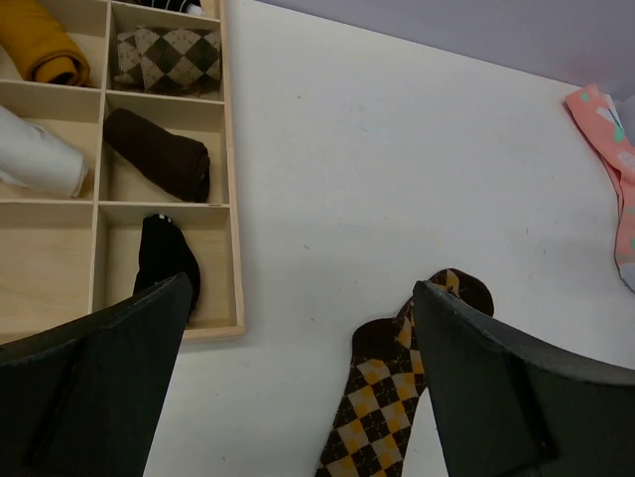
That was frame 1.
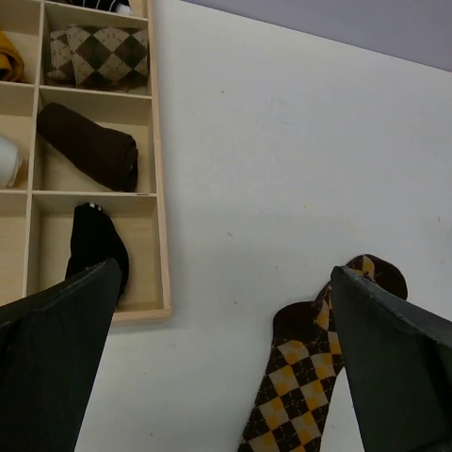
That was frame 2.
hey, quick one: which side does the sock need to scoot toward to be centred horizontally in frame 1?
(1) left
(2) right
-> 2
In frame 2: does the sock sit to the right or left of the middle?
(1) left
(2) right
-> 1
